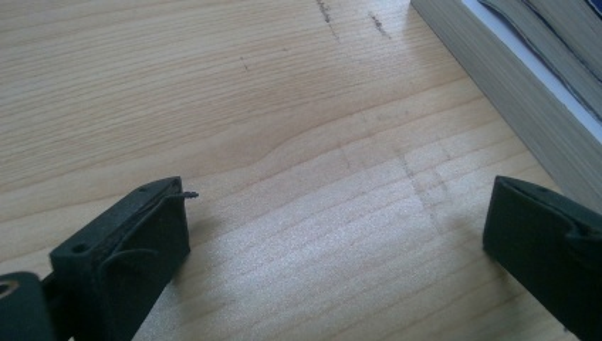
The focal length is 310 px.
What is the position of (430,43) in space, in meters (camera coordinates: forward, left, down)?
(0.136, -0.057, -0.056)

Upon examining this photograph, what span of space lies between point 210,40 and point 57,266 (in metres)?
0.11

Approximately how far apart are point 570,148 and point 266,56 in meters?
0.12

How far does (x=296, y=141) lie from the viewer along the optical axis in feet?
0.38

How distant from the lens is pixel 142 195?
0.07 metres

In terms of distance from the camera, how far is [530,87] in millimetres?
103

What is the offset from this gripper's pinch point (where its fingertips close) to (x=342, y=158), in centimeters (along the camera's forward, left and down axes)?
(-0.2, -0.5, -1.2)

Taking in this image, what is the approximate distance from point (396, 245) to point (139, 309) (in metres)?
0.07

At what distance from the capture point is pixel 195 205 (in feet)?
0.34

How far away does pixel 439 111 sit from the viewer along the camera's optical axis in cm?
11.9

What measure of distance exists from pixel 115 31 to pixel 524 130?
0.579 ft

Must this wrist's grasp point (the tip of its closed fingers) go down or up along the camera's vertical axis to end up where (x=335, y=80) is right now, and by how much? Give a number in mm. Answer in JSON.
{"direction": "up", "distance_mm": 45}

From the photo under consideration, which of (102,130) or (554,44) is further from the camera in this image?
(102,130)

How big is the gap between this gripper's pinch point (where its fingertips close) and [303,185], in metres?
0.01

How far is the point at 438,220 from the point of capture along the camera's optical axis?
0.10 metres

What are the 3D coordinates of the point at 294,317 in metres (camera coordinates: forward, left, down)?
(0.089, 0.002, 0.042)

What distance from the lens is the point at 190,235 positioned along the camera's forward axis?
100 millimetres

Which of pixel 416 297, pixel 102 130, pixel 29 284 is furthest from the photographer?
pixel 102 130

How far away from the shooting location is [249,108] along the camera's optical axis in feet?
0.40

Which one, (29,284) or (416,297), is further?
(416,297)

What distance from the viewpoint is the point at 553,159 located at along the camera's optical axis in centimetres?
10.3

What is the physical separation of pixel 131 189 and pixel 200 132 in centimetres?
3.1

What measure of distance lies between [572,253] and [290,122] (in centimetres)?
8.9

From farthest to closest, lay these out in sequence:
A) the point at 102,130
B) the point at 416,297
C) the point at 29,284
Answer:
the point at 102,130 > the point at 416,297 > the point at 29,284

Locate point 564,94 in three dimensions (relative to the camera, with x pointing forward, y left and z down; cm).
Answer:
(9.6, -8.3, -2.4)

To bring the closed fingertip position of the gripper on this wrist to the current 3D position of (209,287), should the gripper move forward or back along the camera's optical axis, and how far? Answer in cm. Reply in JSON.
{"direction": "back", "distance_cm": 2.1}
